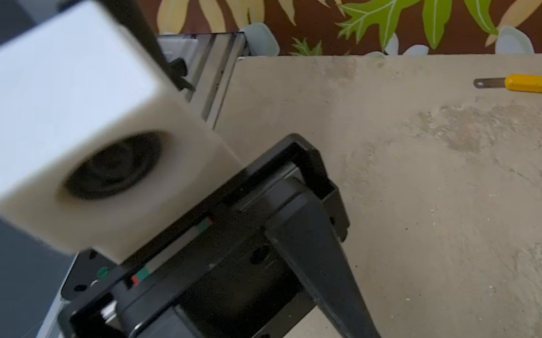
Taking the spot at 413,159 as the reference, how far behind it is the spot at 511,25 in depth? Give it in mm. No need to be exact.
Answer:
111 mm
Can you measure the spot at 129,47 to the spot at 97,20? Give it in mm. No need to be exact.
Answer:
6 mm
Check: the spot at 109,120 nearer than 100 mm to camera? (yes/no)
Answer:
yes
